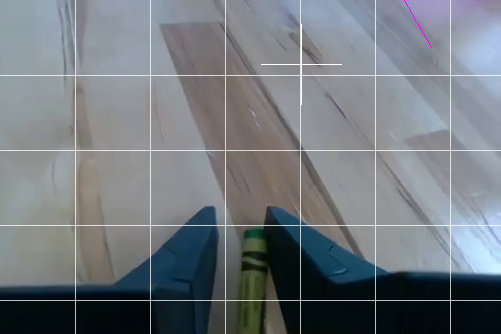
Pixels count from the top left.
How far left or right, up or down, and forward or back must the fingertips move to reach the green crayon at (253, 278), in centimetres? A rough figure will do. 0 centimeters to the right; 0 centimeters down; 3 centimeters back
